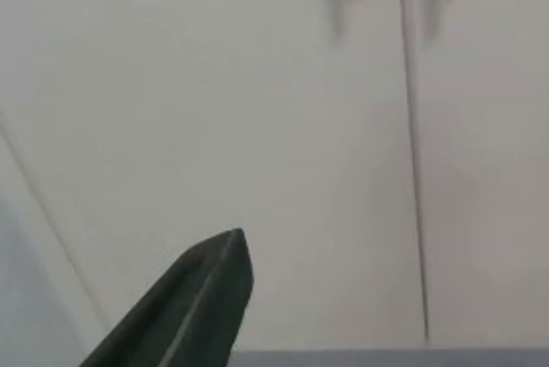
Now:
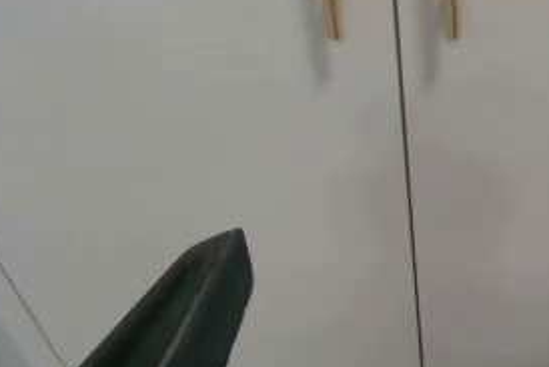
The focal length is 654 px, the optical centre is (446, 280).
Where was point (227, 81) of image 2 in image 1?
[256, 37]
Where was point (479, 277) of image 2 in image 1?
[477, 219]
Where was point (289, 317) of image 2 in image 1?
[306, 261]
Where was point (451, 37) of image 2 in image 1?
out of view
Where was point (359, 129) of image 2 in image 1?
[371, 80]
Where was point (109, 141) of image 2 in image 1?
[151, 93]
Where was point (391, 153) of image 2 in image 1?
[398, 102]
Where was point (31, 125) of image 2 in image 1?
[83, 79]
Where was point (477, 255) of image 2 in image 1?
[475, 198]
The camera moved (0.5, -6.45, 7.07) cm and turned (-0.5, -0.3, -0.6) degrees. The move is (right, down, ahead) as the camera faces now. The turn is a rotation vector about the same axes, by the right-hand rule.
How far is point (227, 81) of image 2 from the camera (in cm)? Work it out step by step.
Match in image 1: (256, 37)
Lens distortion: small
With the camera's turn undone = (256, 37) rotated by (0.5, 0.3, 0.6) degrees = (262, 29)
Disparity in y = 29 − 81 = -52 px
Pixels from centre = 29 − 280 = -251 px
Depth = (focal length × move down − pixels from centre × move ahead) / disparity = (654 × (-6.45) − (-251) × 7.07) / (-52) = (-4218.3 − (-1774.57)) / (-52) = -2443.73 / (-52) = 47.0 cm
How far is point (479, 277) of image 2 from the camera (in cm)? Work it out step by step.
Match in image 1: (477, 219)
Lens distortion: small
With the camera's turn undone = (477, 219) rotated by (0.5, 0.3, 0.6) degrees = (481, 214)
Disparity in y = 214 − 277 = -63 px
Pixels from centre = 214 − 280 = -66 px
Depth = (focal length × move down − pixels from centre × move ahead) / disparity = (654 × (-6.45) − (-66) × 7.07) / (-63) = (-4218.3 − (-466.62)) / (-63) = -3751.68 / (-63) = 59.6 cm
